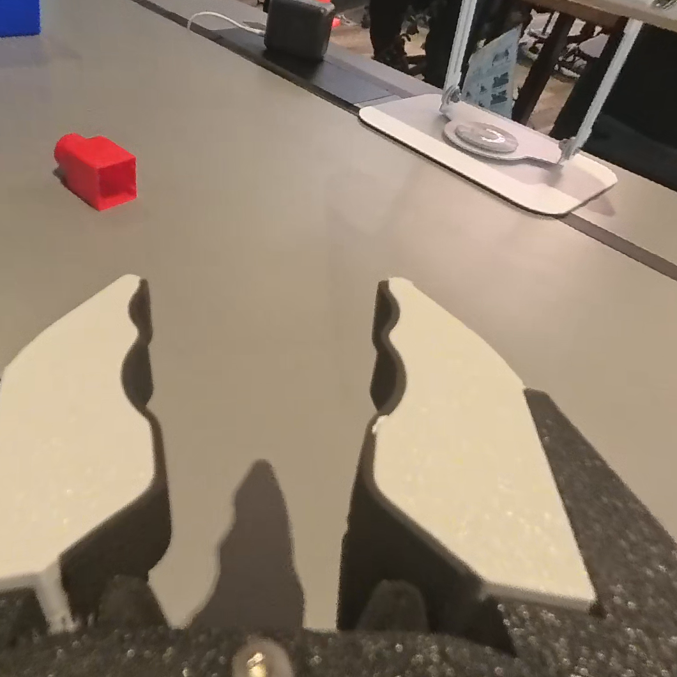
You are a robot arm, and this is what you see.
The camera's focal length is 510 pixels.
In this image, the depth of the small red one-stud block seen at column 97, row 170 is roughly 0.297 m.
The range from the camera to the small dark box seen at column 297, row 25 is 0.602 m.
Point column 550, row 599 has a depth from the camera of 0.066 m.
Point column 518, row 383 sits 0.098 m from the camera.
